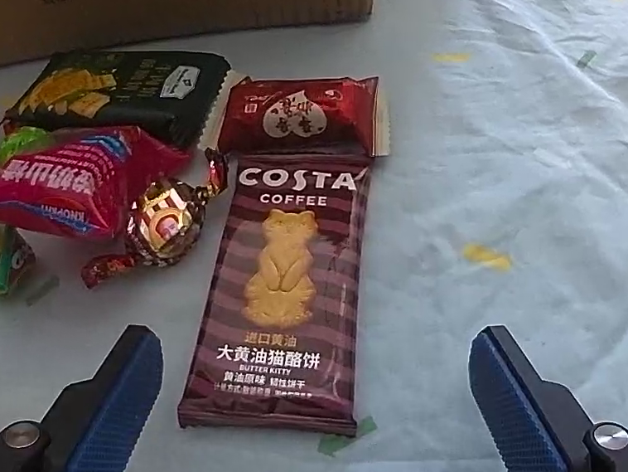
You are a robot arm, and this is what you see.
<question>From the camera's view, the brown biscuit packet at 273,355 is not on which side of the dark green cracker packet at 163,94: right or left?
Options: left | right</question>
<answer>left</answer>
<question>Which direction should a lid resting on the brown biscuit packet at 273,355 be shifted in the image to cover the dark green cracker packet at 163,94 instead, right or left?
Options: left | right</question>
<answer>left</answer>
